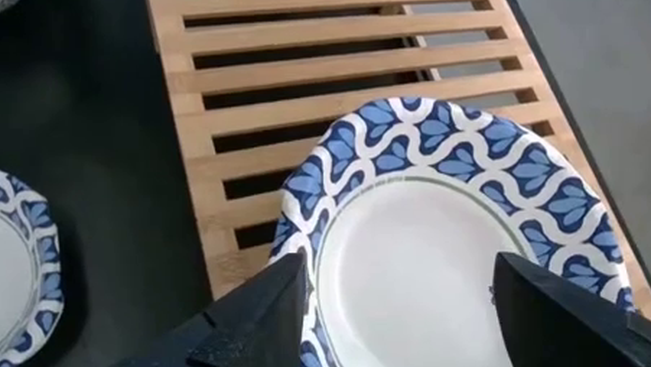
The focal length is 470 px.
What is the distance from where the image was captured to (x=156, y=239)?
402mm

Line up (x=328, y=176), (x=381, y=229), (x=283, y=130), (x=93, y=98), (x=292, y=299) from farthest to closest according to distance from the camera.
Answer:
(x=93, y=98) → (x=283, y=130) → (x=381, y=229) → (x=328, y=176) → (x=292, y=299)

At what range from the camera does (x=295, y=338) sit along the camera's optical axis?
3.76 inches

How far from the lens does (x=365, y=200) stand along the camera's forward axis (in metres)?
0.249

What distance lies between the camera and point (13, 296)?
1.189ft

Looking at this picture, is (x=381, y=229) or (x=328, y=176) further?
(x=381, y=229)

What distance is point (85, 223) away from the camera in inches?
15.62

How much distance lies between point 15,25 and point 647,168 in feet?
6.227

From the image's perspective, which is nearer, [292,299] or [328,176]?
[292,299]

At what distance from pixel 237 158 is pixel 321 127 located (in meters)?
0.059

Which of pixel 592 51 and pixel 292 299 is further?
pixel 592 51

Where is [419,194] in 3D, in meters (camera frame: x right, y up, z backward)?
(0.053, -0.006, -0.262)

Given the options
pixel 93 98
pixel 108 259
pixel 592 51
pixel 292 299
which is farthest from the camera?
pixel 592 51

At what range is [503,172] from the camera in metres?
0.256

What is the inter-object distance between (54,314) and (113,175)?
0.129m

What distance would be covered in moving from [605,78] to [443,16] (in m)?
1.817

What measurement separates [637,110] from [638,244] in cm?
58.6

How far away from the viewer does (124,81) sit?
45.6cm

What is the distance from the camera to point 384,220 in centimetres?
25.1

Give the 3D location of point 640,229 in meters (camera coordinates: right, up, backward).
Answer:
(1.089, -0.156, -1.526)

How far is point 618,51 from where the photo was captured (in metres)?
1.878

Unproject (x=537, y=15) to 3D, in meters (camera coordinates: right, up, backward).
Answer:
(0.863, 0.685, -1.860)

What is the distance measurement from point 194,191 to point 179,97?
56 millimetres
